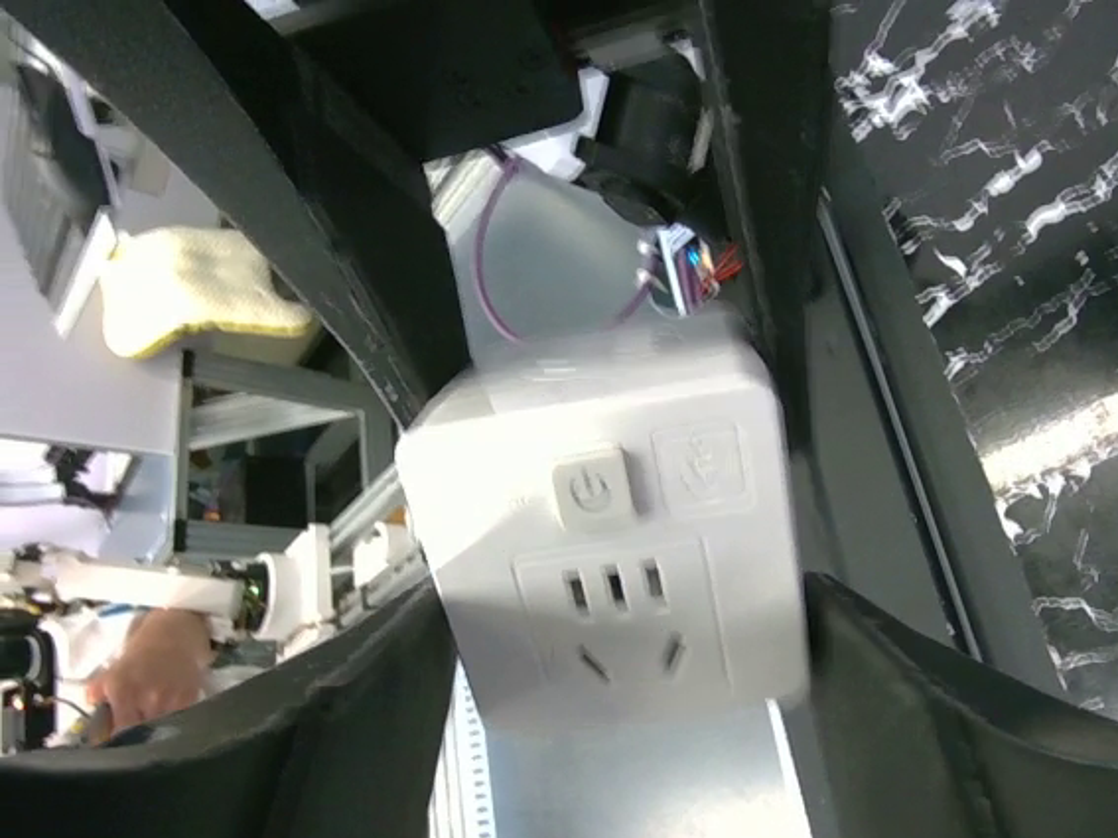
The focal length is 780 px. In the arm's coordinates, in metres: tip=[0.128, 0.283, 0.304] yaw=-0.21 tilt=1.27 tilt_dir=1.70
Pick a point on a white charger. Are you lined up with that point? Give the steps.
White charger: pixel (594, 478)
Where the gripper would land if lowered straight down: (629, 582)
Error right in the picture ≈ 0.026 m, ignoring height (the point only appears left of the landing spot because of the viewpoint)
Error up in the picture ≈ 0.010 m
Picture right, in the arm's axes = (cos(yaw), sin(yaw)) = (cos(-0.21), sin(-0.21)) = (0.978, -0.208)
Picture up, in the arm's axes = (-sin(yaw), cos(yaw)) = (0.208, 0.978)
Move = error right × picture right + error up × picture up = 0.026 × (0.978, -0.208) + 0.010 × (0.208, 0.978) = (0.028, 0.004) m
Goal = tip + move = (0.128, 0.283) + (0.028, 0.004) = (0.156, 0.287) m
Length of the move = √(0.028² + 0.004²) = 0.028 m
Lined up (within 0.02 m)? 0.028 ≥ 0.02, so no
